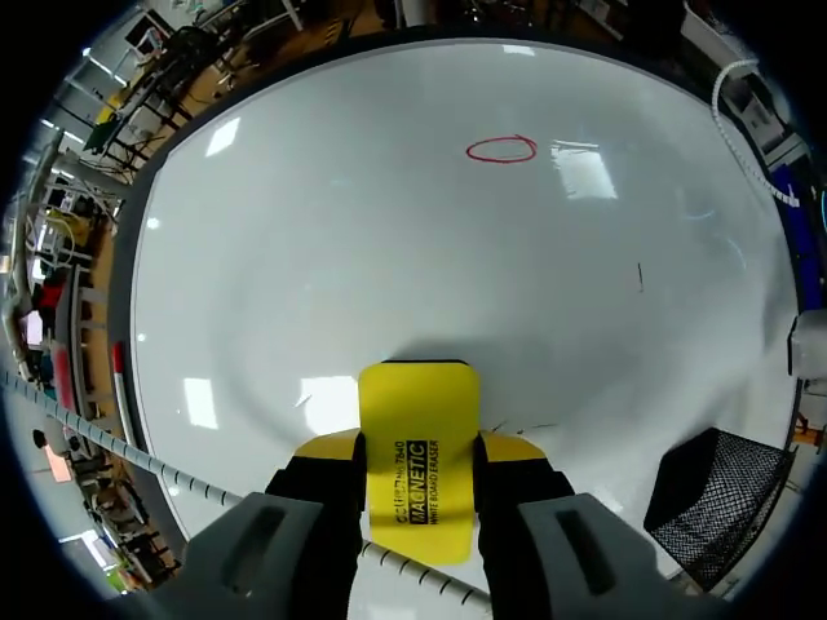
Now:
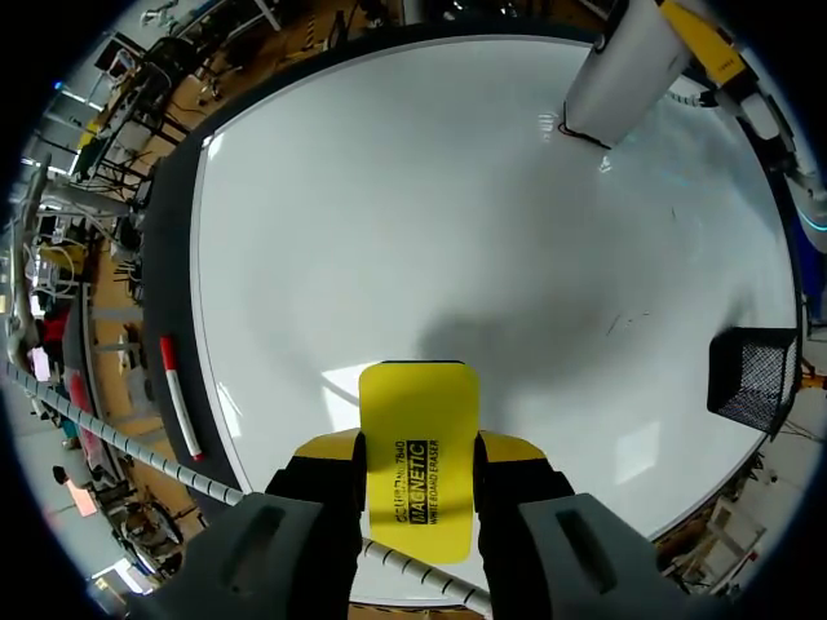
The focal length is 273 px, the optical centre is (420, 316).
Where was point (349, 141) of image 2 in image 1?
[239, 183]
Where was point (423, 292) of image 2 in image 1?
[261, 361]
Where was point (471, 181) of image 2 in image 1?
[324, 234]
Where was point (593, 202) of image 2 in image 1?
[492, 259]
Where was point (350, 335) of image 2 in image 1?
[212, 386]
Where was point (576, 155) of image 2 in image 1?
[484, 189]
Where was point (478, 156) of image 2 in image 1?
[343, 200]
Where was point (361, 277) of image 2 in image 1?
[220, 333]
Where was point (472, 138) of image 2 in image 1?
[344, 176]
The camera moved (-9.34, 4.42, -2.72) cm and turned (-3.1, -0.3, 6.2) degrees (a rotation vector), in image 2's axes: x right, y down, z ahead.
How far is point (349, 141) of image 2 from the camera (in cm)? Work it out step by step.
Same point in image 1: (239, 183)
Lens distortion: too large to triangulate
Depth ~ 18.0 cm
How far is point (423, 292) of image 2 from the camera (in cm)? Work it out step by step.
Same point in image 1: (261, 361)
Lens distortion: too large to triangulate
Depth ~ 17.2 cm
